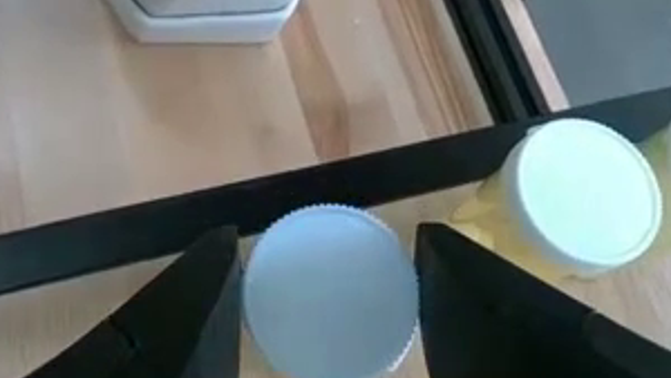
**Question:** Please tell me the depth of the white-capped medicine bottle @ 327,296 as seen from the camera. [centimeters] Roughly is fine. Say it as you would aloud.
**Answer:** ten centimetres

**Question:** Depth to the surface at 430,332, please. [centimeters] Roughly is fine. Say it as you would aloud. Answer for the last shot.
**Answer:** ten centimetres

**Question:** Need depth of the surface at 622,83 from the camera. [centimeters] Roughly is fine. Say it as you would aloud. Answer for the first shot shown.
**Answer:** one hundred forty-five centimetres

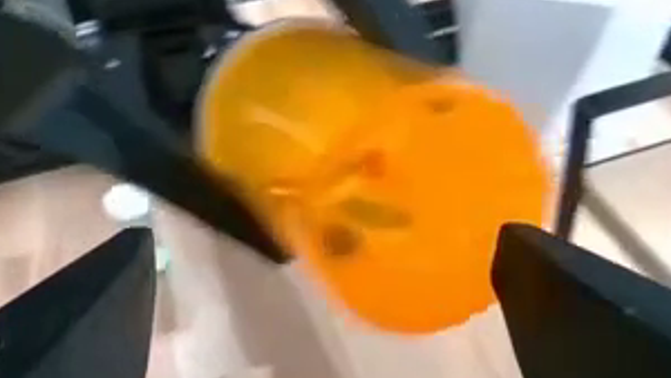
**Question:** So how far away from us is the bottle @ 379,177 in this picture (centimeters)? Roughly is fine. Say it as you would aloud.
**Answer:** thirteen centimetres

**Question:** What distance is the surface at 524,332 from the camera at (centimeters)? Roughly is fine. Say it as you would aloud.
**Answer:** ten centimetres

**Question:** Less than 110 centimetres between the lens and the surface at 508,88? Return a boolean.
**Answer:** true

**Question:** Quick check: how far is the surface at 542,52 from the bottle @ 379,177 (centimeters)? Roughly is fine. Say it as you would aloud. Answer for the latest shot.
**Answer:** thirty-three centimetres

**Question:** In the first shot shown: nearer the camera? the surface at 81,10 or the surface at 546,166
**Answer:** the surface at 546,166

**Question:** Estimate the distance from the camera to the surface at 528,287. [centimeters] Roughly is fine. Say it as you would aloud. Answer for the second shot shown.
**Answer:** ten centimetres

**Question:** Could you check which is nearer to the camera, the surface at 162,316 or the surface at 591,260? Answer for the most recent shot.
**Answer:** the surface at 591,260

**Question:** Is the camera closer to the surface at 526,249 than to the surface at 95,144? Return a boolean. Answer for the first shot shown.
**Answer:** true

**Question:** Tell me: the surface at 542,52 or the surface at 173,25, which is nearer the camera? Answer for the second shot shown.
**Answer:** the surface at 542,52

